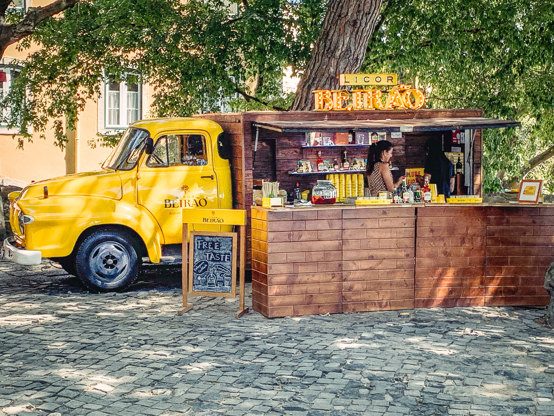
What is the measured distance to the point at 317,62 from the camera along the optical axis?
15039 millimetres

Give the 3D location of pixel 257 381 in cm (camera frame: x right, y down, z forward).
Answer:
(-16, 149, 673)

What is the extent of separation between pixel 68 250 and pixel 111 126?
1295cm

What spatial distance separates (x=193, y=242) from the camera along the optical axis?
9648mm

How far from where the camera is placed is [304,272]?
30.1 ft

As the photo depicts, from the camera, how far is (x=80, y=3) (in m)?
17.6

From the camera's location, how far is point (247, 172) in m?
11.4

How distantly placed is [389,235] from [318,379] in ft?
10.1

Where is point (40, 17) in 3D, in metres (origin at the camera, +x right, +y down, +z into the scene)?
(-4.34, -3.49, 14.38)

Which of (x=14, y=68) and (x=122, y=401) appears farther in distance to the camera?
(x=14, y=68)

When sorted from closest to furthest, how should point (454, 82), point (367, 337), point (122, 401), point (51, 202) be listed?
1. point (122, 401)
2. point (367, 337)
3. point (51, 202)
4. point (454, 82)

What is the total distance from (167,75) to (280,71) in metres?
2.63

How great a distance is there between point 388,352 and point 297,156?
5.26 meters

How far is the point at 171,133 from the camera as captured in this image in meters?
11.4

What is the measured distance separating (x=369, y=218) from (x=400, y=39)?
8.94 meters

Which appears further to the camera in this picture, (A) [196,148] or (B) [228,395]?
(A) [196,148]

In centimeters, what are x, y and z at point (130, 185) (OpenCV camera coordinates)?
(-208, -32, 1112)

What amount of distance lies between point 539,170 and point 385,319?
22.1 m

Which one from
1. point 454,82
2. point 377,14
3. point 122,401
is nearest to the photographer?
point 122,401

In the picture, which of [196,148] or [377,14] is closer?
[196,148]

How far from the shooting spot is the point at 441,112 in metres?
12.2

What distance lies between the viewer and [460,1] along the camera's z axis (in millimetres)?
17375

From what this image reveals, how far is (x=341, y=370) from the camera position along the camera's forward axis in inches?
279
